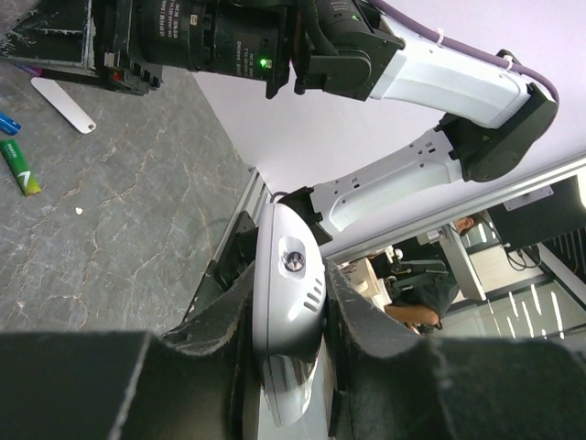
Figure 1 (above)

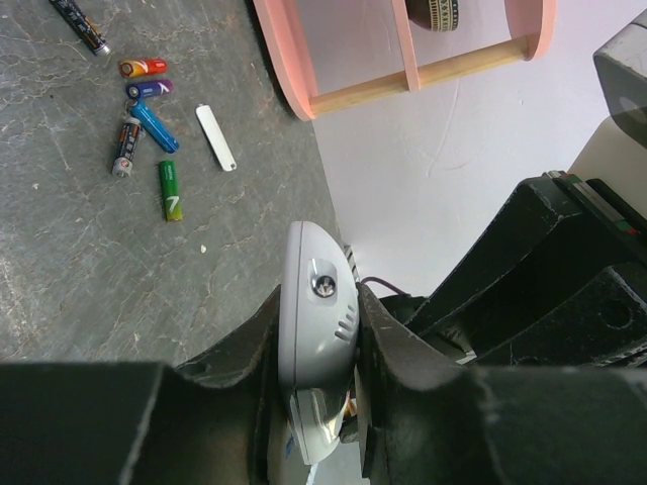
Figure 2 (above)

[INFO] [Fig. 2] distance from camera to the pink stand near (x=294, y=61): 22.9 in
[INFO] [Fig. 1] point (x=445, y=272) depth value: 56.7 in
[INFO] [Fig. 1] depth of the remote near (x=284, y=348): 3.4 in
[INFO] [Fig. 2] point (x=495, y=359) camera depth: 5.4 in
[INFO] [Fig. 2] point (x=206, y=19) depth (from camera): 15.5 in
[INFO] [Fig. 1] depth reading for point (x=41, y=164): 11.5 in
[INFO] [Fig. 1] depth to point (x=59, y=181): 11.9 in
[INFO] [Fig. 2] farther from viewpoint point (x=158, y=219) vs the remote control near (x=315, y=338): point (x=158, y=219)
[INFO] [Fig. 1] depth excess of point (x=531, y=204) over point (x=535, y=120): 21.8 in
